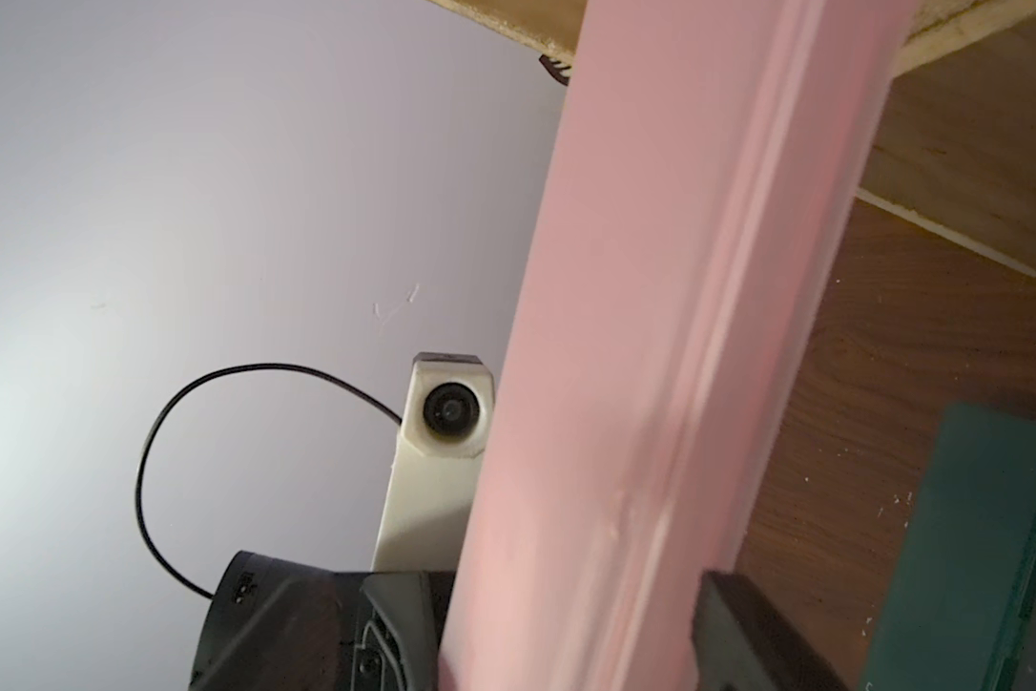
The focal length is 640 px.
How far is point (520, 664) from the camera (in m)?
0.116
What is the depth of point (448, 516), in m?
0.237
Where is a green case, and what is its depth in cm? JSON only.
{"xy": [963, 583], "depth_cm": 34.0}
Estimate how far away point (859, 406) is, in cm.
49.0
